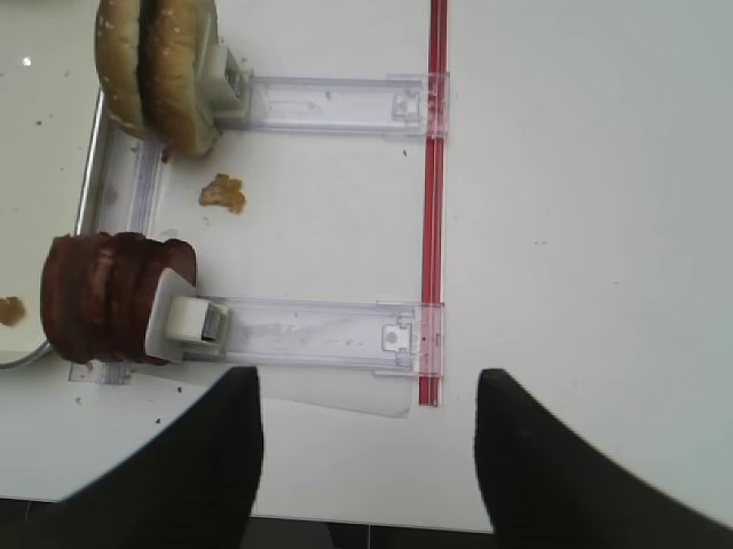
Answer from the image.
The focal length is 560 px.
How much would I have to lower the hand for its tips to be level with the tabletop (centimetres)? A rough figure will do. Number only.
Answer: 17
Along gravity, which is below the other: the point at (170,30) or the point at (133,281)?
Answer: point at (133,281)
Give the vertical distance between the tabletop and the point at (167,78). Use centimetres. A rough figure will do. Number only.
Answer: 7
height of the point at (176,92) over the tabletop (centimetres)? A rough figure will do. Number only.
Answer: 7
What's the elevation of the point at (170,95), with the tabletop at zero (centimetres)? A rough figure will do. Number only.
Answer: 7
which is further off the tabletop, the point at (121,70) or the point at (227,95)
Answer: point at (121,70)
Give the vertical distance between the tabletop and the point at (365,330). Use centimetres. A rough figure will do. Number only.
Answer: 0
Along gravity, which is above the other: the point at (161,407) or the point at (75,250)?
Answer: point at (75,250)
